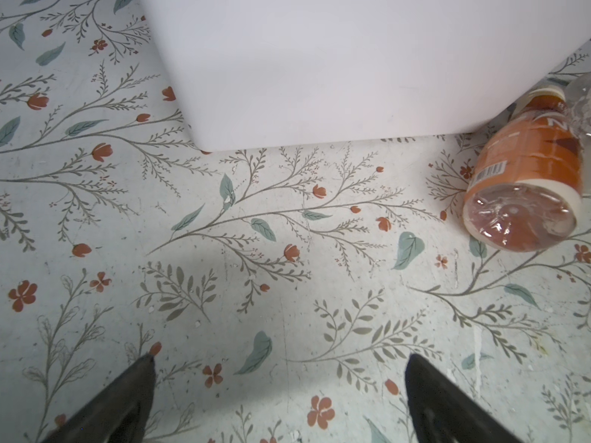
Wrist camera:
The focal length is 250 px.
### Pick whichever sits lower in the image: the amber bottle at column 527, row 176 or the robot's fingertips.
the robot's fingertips

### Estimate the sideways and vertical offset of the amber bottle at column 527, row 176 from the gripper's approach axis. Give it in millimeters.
153 right, 44 up

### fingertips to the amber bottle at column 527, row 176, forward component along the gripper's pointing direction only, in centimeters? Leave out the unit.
8.7

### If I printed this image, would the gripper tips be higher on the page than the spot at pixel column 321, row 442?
yes

